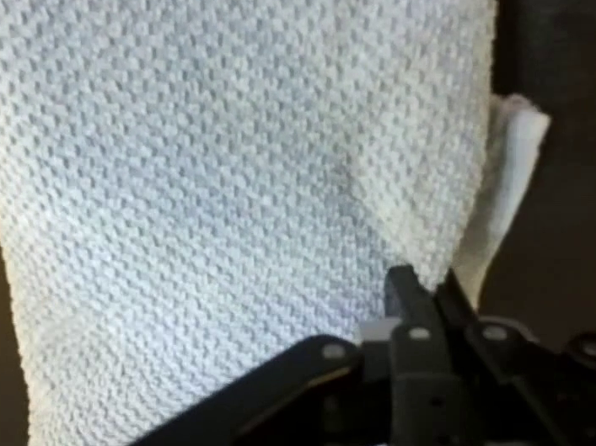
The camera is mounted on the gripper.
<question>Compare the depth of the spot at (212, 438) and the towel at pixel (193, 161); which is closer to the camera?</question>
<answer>spot at (212, 438)</answer>
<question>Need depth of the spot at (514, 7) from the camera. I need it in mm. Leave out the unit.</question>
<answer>163</answer>
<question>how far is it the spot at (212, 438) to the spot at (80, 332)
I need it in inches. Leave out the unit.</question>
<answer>4.0</answer>
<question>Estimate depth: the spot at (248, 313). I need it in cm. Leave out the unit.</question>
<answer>17.7</answer>
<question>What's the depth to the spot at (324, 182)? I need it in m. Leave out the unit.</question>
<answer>0.167</answer>
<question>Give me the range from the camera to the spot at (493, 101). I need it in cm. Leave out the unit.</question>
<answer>16.8</answer>
